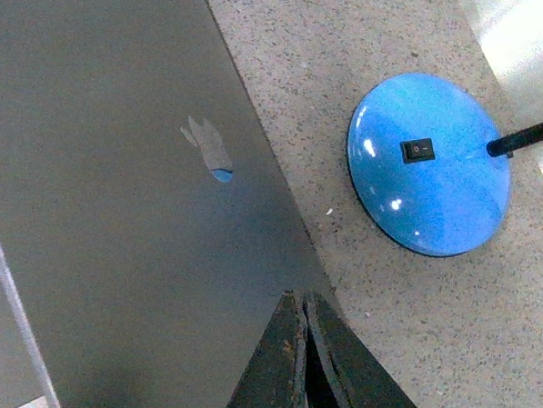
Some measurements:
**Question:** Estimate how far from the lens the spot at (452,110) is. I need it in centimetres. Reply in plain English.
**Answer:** From the lens, the spot at (452,110) is about 33.2 cm away.

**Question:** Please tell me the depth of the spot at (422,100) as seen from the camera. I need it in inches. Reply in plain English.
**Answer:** In this image, the depth of the spot at (422,100) is roughly 13.0 in.

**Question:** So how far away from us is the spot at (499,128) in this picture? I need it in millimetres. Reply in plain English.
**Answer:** The spot at (499,128) sits 378 mm from the camera.

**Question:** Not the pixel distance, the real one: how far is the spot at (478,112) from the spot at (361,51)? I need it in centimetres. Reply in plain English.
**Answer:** Measured point to point, the spot at (478,112) and the spot at (361,51) are 10.1 cm apart.

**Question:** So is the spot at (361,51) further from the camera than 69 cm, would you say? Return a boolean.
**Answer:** False

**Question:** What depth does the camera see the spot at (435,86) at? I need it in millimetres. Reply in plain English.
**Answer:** The estimated depth of the spot at (435,86) from the camera is 341 mm.

